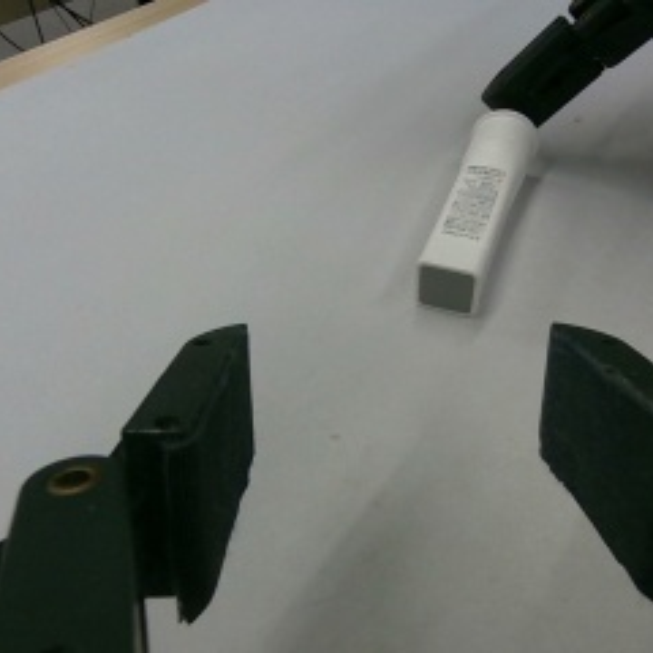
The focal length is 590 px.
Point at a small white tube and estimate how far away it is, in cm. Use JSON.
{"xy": [501, 151], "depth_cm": 21.4}
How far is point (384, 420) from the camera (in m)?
0.165
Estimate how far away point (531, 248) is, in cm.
21.2
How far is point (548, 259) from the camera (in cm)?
20.8
